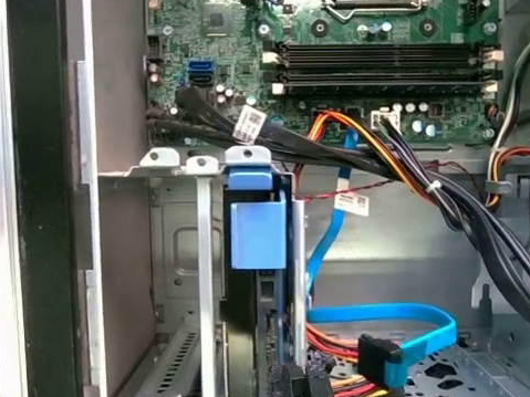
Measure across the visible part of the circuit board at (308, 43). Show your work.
Real span: about 23.8 cm
Edges: (149, 43), (497, 43)
Span in the image = 497 - 149 = 348 px
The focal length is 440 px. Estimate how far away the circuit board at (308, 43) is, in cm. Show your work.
Depth = focal length * real span / span in the image = 440 * 23.8 / 348 = 30.1 cm
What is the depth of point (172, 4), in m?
0.299
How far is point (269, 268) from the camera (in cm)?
17.3
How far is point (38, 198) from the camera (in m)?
0.153
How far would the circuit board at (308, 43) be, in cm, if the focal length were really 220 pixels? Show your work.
Depth = focal length * real span / span in the image = 220 * 23.8 / 348 = 15.0 cm
